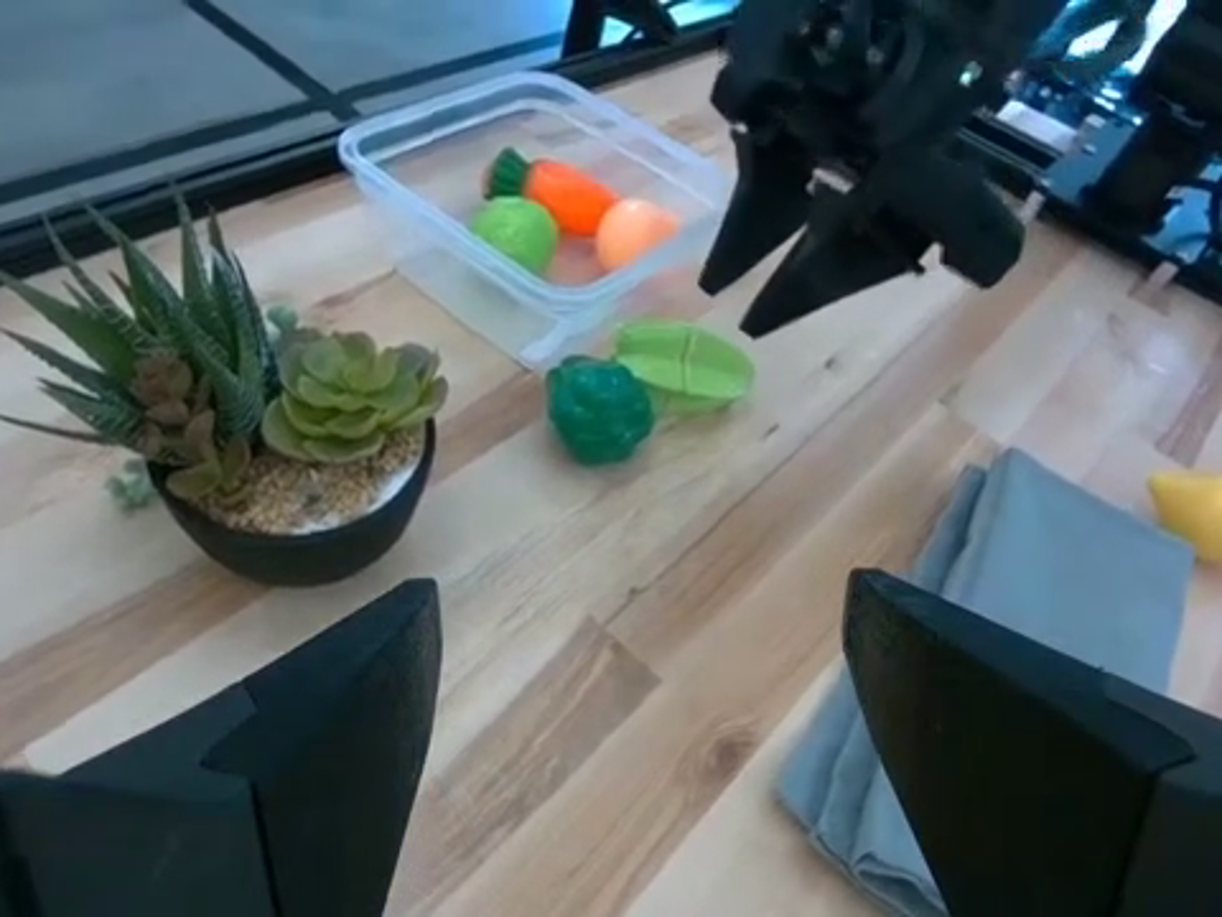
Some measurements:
Operator: In a 1x2 grid whose cells are indexed by increasing x, which cell contains the potted plant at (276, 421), column 0 or column 1?
Robot: Column 0
Operator: With pixel columns counted from the left edge, is the potted plant's column minus the centre column positive or negative?
Robot: Negative
